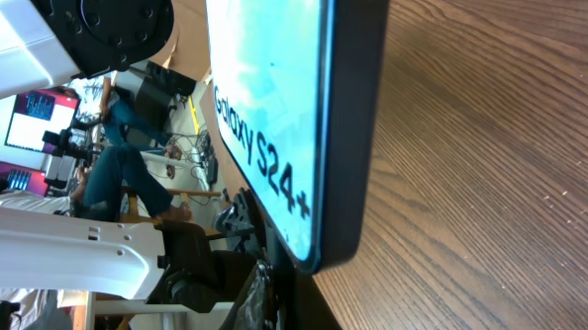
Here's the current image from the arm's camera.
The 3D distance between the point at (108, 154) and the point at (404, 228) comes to two hundred twenty-three centimetres.
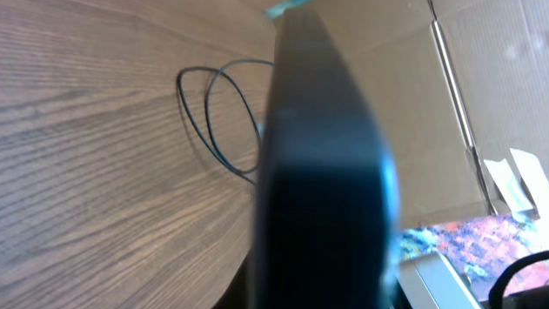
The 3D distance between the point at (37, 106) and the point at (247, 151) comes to thirty-three centimetres.
